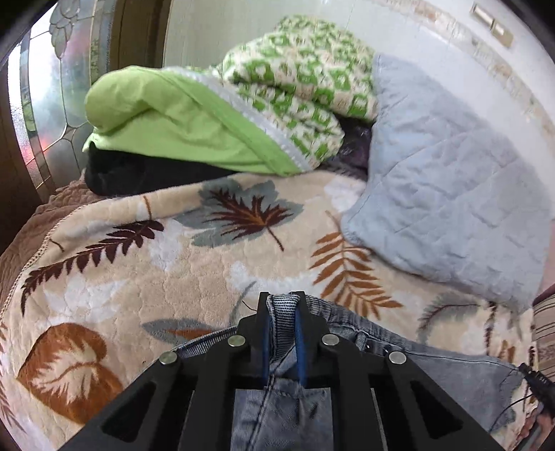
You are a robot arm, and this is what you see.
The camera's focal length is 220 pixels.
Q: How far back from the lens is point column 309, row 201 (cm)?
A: 34.2
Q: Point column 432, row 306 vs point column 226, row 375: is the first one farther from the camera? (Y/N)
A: Y
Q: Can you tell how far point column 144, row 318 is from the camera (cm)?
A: 17.3
